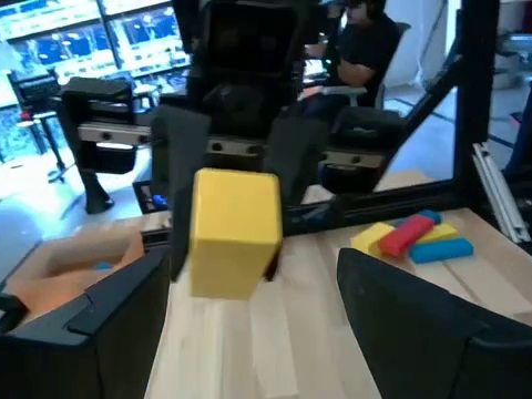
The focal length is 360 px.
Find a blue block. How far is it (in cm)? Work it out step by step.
Location: (448, 249)
Edges: (410, 255), (472, 246)
Size in the image = sqrt((472 - 410)^2 + (255 - 246)^2) = 63 px
True size ≈ 8.0 cm
Distance from the camera = focal length * true size / size in the image = 360 * 8.0 / 63 = 45.7 cm
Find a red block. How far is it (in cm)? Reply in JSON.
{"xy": [396, 243], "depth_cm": 50.1}
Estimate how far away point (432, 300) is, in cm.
7.1
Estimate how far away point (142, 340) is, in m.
0.080
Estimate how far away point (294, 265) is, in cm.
53.9
